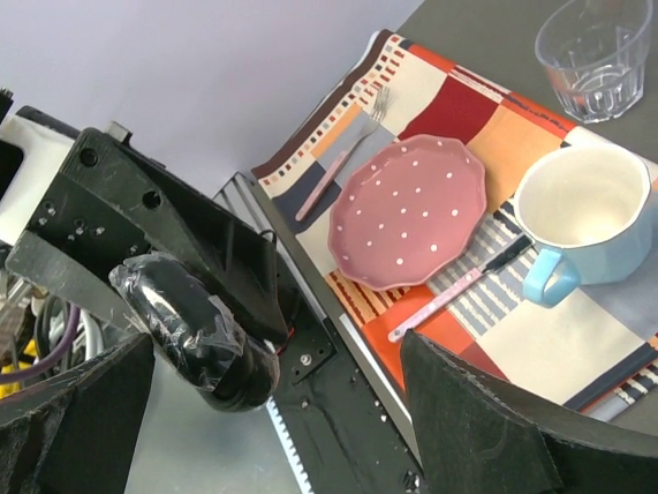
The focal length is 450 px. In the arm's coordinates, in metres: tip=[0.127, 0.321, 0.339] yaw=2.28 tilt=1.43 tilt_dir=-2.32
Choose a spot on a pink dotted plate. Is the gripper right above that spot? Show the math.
Pink dotted plate: at (408, 212)
Spot straight below the gripper: (516, 459)
Error right in the image ≈ -0.052 m
Error up in the image ≈ 0.273 m
Image right, in the arm's axes = (cos(yaw), sin(yaw)) = (cos(2.28), sin(2.28)) = (-0.651, 0.759)
Image up, in the arm's axes = (-sin(yaw), cos(yaw)) = (-0.759, -0.651)
Move = error right × image right + error up × image up = -0.052 × (-0.651, 0.759) + 0.273 × (-0.759, -0.651) = (-0.173, -0.217) m
New position = tip + move = (0.127, 0.321) + (-0.173, -0.217) = (-0.046, 0.104) m
Distance to move = √((-0.173)² + (-0.217)²) = 0.278 m
Lined up (within 0.02 m)? 0.278 ≥ 0.02, so no
